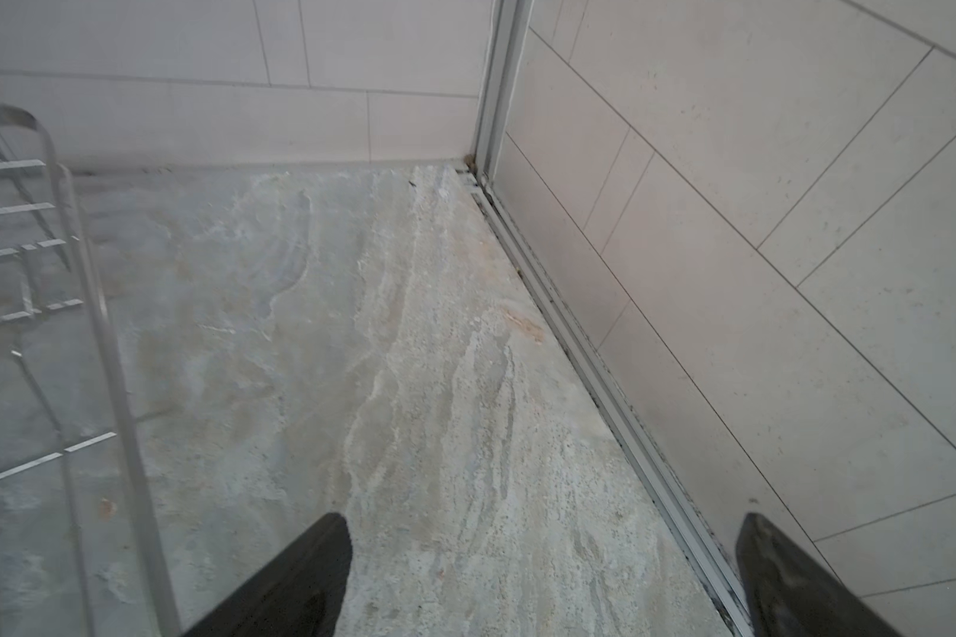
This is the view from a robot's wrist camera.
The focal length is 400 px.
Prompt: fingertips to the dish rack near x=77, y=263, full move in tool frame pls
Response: Left: 362 mm, then down: 24 mm, then forward: 245 mm

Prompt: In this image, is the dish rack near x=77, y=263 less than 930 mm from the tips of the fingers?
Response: Yes

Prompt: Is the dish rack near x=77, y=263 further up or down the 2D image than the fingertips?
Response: Up

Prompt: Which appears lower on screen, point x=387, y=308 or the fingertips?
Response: The fingertips

